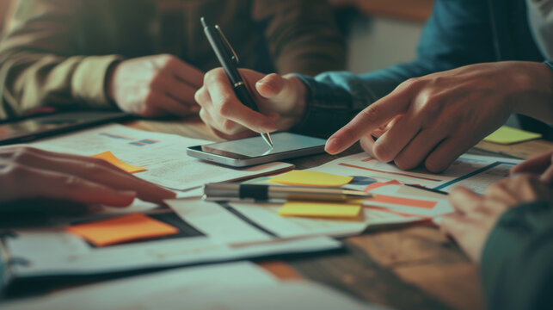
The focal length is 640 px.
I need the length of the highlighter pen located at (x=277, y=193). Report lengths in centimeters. 12 centimeters end to end.
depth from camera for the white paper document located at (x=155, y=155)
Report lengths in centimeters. 63 centimeters.
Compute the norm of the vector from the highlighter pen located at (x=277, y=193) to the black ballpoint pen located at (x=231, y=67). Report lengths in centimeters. My estimate is 23 centimeters.
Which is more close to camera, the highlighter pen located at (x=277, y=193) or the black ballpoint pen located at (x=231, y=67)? The highlighter pen is in front.
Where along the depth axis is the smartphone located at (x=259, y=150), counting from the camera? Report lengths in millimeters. Close to 619 millimeters.
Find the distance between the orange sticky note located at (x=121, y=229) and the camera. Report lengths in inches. It's roughly 17 inches from the lens.
